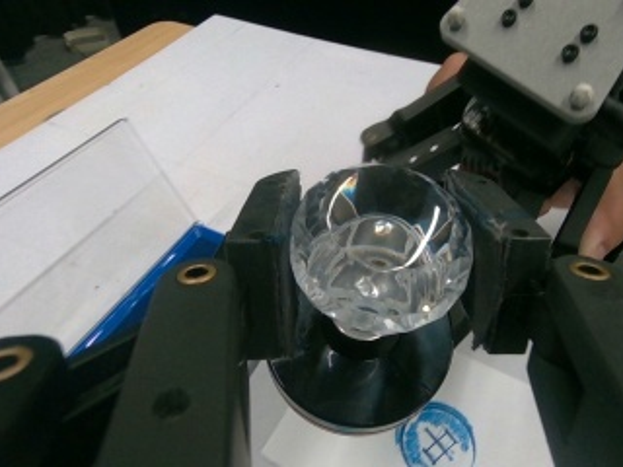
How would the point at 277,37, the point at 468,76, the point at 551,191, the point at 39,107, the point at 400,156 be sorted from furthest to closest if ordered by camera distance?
1. the point at 277,37
2. the point at 39,107
3. the point at 400,156
4. the point at 551,191
5. the point at 468,76

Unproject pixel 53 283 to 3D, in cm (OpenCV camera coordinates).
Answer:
(-16.9, 3.3, 29.5)

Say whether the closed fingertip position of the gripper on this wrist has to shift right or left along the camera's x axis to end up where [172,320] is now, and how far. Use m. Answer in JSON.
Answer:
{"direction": "left", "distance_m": 0.036}

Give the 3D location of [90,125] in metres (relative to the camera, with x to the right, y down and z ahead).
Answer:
(-0.207, -0.102, 0.418)

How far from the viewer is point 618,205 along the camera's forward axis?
163 mm

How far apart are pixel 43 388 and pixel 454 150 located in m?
0.164

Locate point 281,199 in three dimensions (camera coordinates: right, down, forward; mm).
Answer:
(-6, -8, 95)

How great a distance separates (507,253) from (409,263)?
0.020 m

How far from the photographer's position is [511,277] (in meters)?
0.077

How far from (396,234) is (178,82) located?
0.446m

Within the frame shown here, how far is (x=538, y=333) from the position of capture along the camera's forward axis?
0.250ft

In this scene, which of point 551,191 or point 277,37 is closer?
point 551,191

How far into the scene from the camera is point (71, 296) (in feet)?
0.944

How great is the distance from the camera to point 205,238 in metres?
0.299

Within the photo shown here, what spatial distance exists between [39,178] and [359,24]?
663mm

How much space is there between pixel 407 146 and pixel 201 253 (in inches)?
6.36

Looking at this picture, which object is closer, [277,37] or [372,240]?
[372,240]

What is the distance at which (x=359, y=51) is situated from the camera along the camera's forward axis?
523mm

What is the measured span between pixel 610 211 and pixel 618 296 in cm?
12.1

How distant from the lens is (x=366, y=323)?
0.086 m

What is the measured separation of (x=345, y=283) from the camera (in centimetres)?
8.7

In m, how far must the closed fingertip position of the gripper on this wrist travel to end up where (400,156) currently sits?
0.087

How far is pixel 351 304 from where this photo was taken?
8.6cm

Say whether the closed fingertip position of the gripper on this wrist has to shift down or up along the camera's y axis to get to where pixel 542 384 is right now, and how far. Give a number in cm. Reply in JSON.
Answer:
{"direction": "down", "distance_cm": 3.2}

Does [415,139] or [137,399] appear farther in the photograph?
[415,139]

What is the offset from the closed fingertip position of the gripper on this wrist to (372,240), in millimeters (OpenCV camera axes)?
(-2, 6, -18)

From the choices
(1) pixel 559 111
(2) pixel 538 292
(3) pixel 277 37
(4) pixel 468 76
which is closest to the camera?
(2) pixel 538 292
